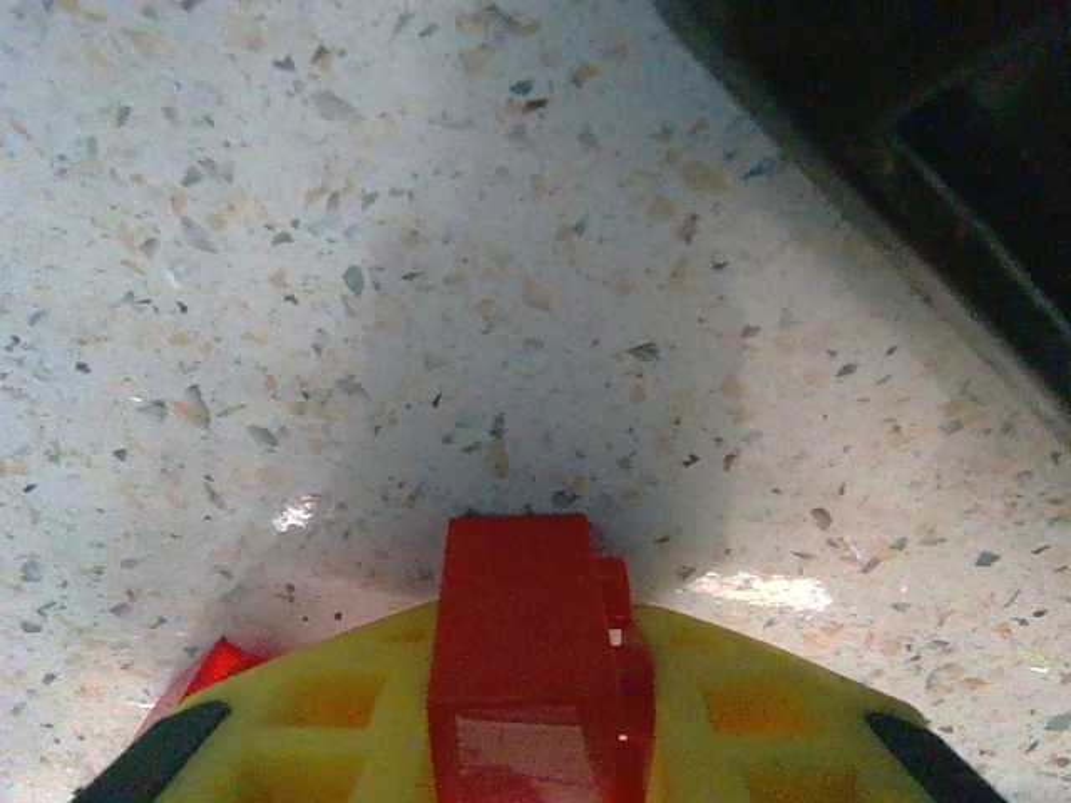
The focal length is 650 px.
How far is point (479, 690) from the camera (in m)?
0.07
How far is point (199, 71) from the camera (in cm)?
6.8
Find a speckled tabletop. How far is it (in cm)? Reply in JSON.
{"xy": [417, 251], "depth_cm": 7.6}
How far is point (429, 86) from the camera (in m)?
0.07
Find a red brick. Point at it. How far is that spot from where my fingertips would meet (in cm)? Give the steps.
Where the fingertips would meet: at (544, 639), depth ≈ 9.3 cm
Red brick: at (532, 661), depth ≈ 6.8 cm
Ahead = object depth - fingertip depth = 6.8 - 9.3 = -2.5 cm
Right of the fingertips ≈ -0.2 cm
Down from the fingertips ≈ -0.7 cm
Distance = sqrt(ahead^2 + right^2 + down^2) = sqrt((-2.5)^2 + (-0.2)^2 + (-0.7)^2) = 2.6 cm
